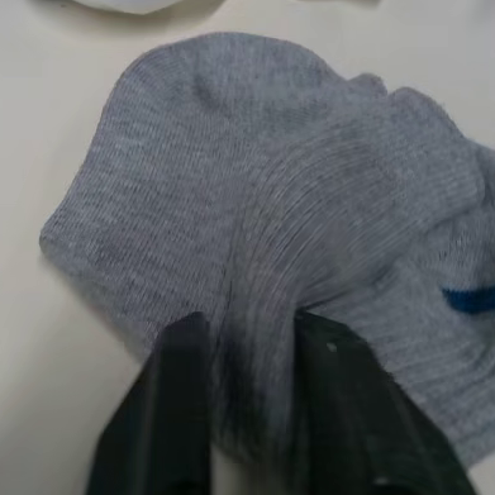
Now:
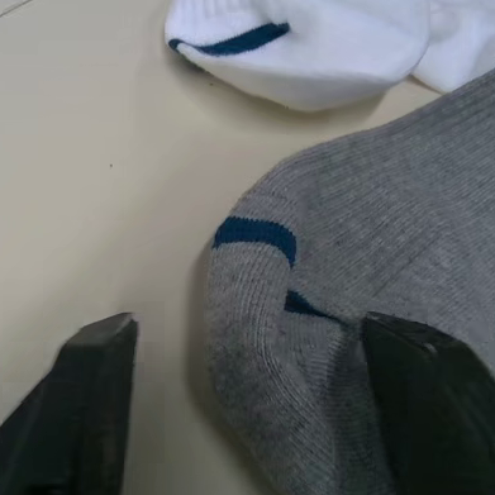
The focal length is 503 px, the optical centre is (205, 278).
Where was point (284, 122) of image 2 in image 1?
[123, 32]
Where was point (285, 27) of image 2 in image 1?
out of view
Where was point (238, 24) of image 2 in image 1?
out of view
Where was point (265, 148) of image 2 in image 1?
[102, 54]
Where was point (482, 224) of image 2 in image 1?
[269, 81]
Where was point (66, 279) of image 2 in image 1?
out of view
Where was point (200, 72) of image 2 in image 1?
out of view
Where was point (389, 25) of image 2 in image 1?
out of view
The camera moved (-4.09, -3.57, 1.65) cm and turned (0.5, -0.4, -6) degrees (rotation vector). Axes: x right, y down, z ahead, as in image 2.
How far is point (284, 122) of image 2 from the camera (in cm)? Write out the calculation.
Match in image 1: (123, 32)
Lens distortion: small
Without the rotation = (123, 32) rotated by (-0.5, 0.4, 6) degrees = (153, 31)
Parallax in x = 153 − 284 = -131 px
Pixels from centre = 153 − 205 = -52 px
Depth = (focal length × move right − pixels from centre × move ahead) ÷ parallax = (503 × (-4.09) − (-52) × 1.65) ÷ (-131) = (-2057.27 − (-85.8)) ÷ (-131) = -1971.47 ÷ (-131) = 15.0 cm
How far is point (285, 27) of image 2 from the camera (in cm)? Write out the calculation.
Match in image 1: out of view, so can't triangulate
Depth ≈ 15.3 cm
